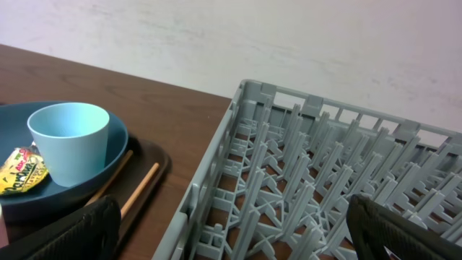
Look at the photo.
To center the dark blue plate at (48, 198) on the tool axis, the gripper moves 0.170 m left and 0.079 m down.
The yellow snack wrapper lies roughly 0.301 m from the fingertips.
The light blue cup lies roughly 0.275 m from the fingertips.
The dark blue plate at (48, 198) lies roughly 0.212 m from the fingertips.
